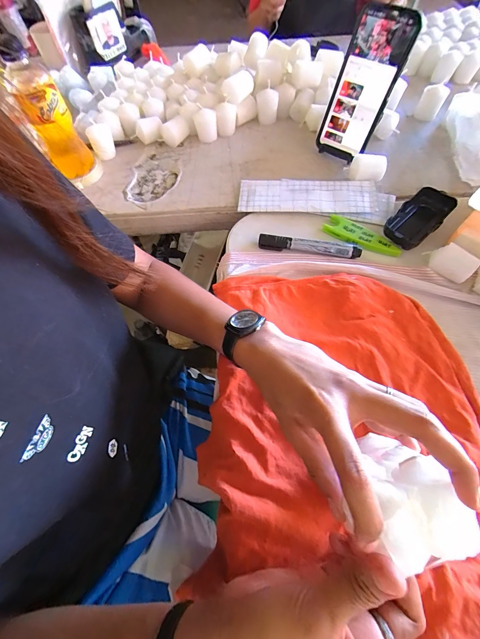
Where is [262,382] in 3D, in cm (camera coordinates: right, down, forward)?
(1.9, 5.3, 23.4)

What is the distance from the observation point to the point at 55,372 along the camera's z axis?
0.201 meters

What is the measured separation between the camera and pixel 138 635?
0.628 feet

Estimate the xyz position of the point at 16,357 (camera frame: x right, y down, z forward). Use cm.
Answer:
(-14.2, 2.4, 17.5)

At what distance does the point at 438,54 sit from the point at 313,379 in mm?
773

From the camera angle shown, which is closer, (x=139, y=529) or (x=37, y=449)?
(x=37, y=449)

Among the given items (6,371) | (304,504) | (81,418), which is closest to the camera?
(6,371)

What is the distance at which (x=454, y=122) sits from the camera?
19.16 inches

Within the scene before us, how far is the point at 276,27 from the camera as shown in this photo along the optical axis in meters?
0.795

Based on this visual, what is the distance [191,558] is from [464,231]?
0.543 meters

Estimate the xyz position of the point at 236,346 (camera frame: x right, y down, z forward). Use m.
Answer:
(-0.004, 0.025, 0.255)

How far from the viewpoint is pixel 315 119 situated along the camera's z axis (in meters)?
0.494

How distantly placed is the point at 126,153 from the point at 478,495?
625 millimetres

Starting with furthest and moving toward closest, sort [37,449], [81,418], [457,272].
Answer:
[457,272] → [81,418] → [37,449]

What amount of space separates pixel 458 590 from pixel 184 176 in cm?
56.7

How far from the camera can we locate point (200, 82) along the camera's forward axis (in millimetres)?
528

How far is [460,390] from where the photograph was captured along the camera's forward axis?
0.968ft

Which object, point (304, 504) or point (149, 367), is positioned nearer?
point (304, 504)

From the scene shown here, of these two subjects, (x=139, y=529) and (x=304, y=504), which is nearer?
(x=304, y=504)

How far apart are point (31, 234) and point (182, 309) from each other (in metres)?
0.150

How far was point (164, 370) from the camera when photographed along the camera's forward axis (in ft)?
1.532

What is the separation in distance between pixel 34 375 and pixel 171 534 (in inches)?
13.16

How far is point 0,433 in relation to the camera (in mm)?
171
